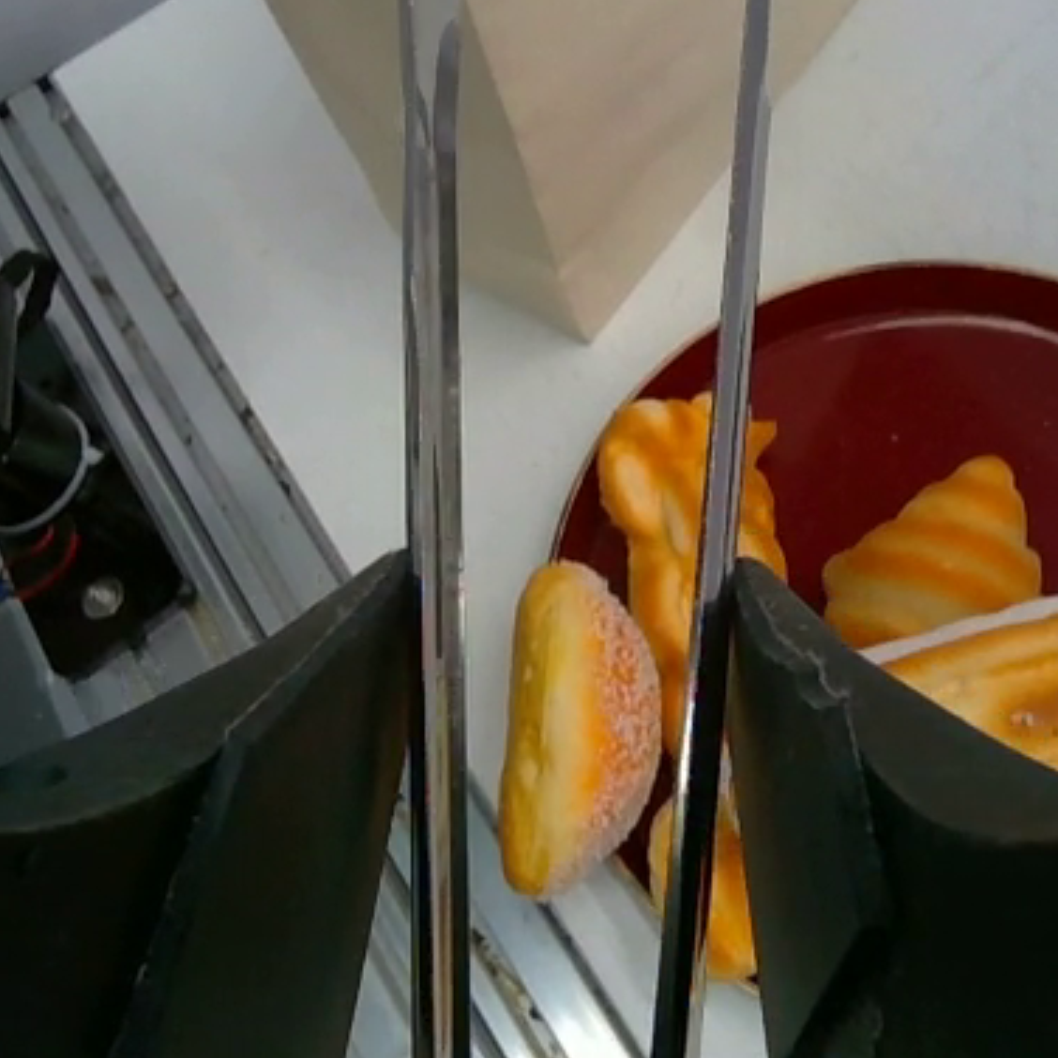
the on-screen vertical direction for getting the plate at (893,372) to the bun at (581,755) is down
Carrying the plate at (893,372) to the bun means a horizontal move to the left in the frame.
